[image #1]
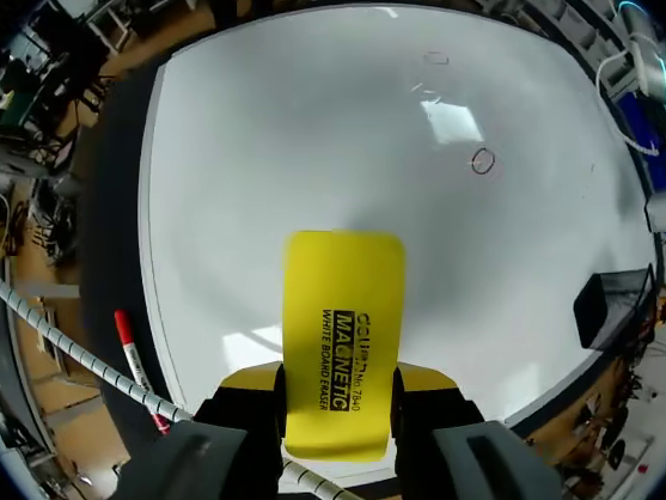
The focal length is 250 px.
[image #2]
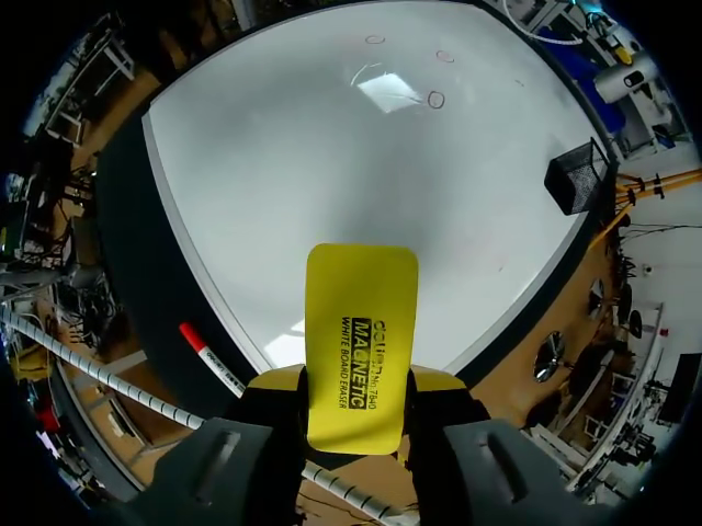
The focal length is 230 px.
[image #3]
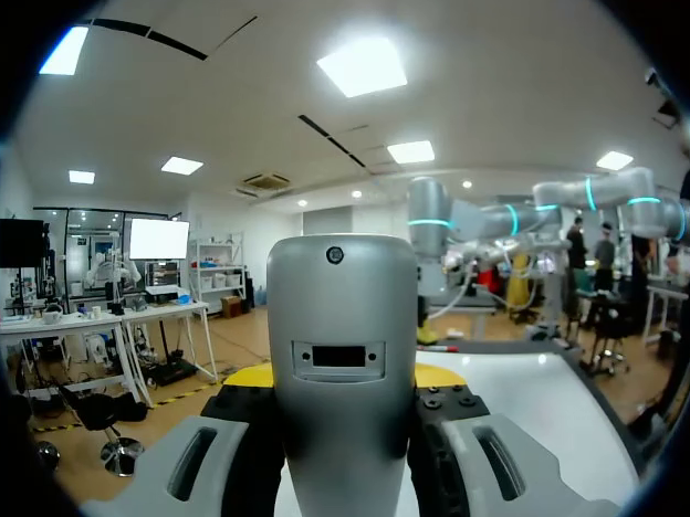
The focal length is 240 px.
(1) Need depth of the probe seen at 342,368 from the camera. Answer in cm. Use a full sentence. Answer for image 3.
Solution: Along the camera's viewing axis, the probe seen at 342,368 is 6.6 cm out.
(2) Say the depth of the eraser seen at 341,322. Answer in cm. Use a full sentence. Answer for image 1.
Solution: Looking through the camera, the eraser seen at 341,322 is about 9.0 cm away.
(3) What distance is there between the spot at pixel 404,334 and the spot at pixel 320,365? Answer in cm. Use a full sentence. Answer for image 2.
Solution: The segment joining the spot at pixel 404,334 and the spot at pixel 320,365 has a length of 3.7 cm.
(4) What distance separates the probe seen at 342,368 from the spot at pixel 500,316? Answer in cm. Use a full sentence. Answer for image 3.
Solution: A straight line from the probe seen at 342,368 to the spot at pixel 500,316 would be 445.5 cm long.
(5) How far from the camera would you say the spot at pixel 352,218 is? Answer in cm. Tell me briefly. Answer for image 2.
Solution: The spot at pixel 352,218 sits 21.7 cm from the camera.
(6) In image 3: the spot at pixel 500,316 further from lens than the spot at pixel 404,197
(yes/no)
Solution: No
